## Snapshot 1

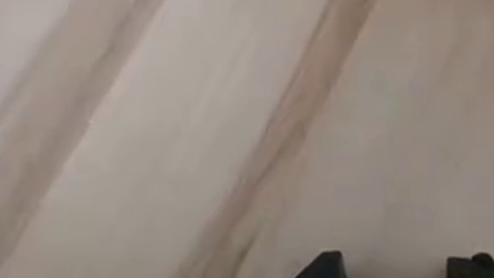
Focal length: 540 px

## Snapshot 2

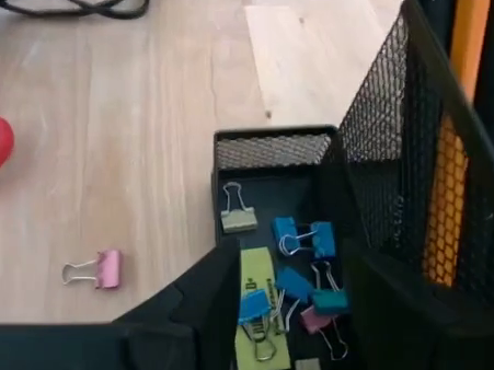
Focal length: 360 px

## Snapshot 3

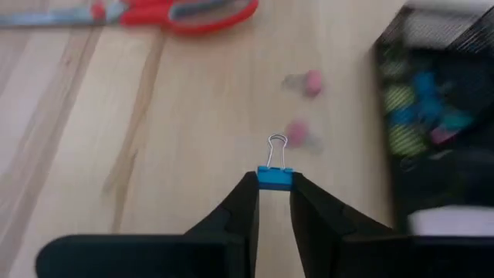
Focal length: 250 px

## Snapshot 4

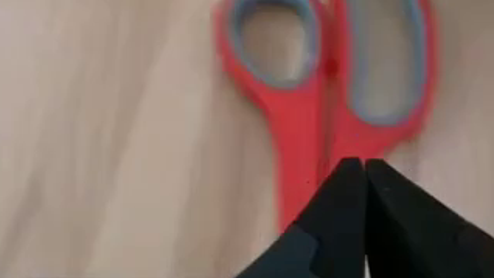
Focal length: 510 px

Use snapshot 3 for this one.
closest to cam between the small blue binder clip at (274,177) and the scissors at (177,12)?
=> The small blue binder clip.
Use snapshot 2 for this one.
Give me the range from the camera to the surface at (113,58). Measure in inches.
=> Close to 8.1 inches.
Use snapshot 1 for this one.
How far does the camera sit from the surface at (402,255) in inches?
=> Roughly 3.0 inches from the viewpoint.
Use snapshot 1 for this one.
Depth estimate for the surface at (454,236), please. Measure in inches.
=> Roughly 3.0 inches.
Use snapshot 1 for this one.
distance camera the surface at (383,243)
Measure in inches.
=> The camera is 3.0 inches from the surface at (383,243).
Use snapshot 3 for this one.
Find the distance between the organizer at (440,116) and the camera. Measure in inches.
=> That's 6.2 inches.
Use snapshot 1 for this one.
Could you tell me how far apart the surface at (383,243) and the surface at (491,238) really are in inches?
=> That's roughly 0.6 inches.
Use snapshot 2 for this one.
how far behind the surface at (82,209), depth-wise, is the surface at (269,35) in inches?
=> 2.6 inches, approximately.
